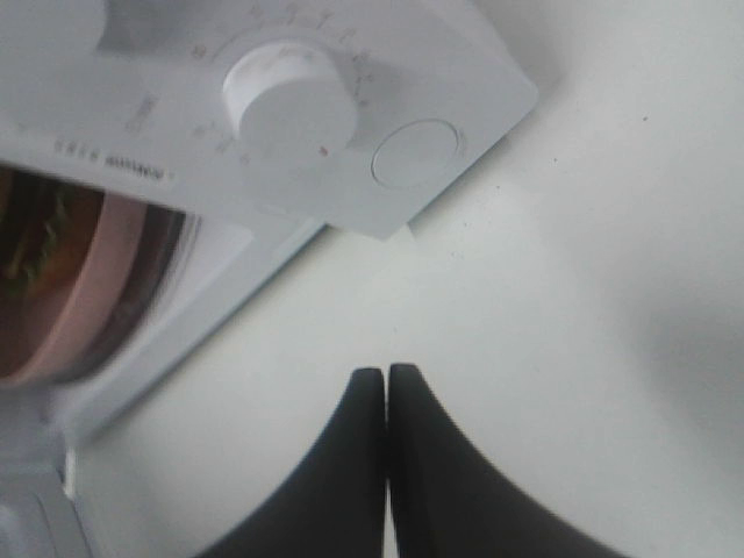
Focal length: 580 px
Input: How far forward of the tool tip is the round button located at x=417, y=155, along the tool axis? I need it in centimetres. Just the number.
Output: 12.2
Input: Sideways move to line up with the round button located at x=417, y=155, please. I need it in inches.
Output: 0.8 to the right
